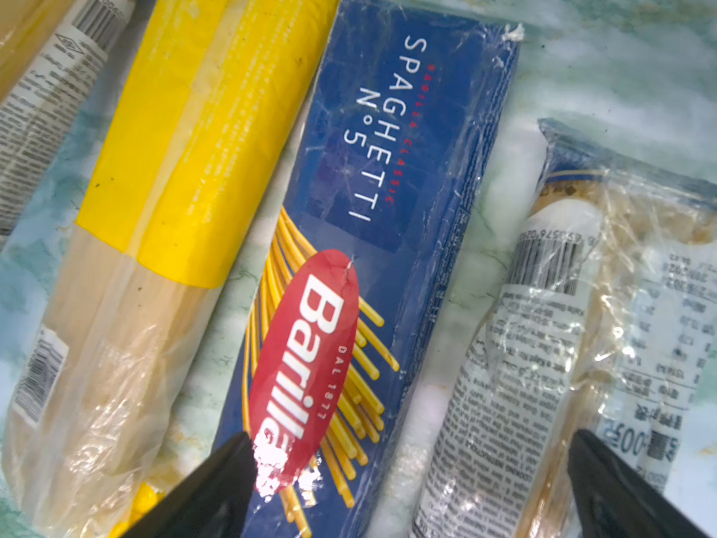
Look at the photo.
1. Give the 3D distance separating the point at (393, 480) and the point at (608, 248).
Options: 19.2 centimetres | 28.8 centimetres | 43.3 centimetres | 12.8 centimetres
12.8 centimetres
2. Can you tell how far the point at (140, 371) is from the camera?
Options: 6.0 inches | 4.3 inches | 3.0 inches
6.0 inches
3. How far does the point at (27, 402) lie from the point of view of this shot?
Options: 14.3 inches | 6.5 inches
6.5 inches
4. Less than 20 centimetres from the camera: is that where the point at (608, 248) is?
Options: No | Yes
Yes
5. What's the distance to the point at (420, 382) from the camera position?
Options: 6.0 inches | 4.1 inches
6.0 inches
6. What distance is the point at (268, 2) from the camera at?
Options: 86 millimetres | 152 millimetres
152 millimetres
